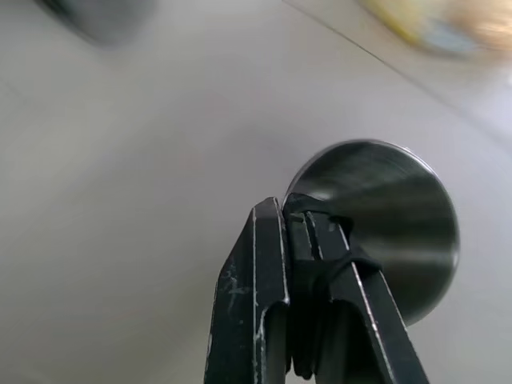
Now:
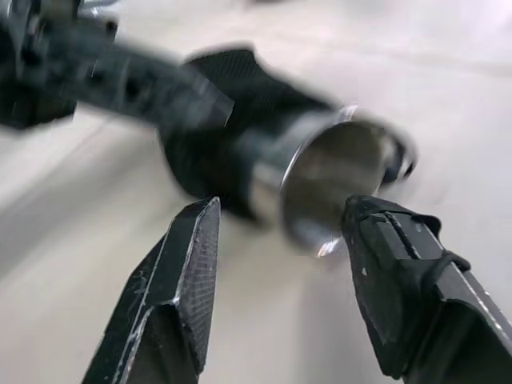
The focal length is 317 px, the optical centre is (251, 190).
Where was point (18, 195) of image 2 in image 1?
out of view
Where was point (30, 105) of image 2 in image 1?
out of view
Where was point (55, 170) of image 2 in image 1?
out of view
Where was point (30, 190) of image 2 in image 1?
out of view
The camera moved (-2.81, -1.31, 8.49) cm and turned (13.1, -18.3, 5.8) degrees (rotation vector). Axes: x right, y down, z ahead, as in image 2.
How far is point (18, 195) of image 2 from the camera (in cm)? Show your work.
Same point in image 1: out of view, so can't triangulate
Estimated depth: about 22.7 cm
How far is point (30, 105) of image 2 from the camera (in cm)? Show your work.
Same point in image 1: out of view, so can't triangulate
Estimated depth: about 12.5 cm
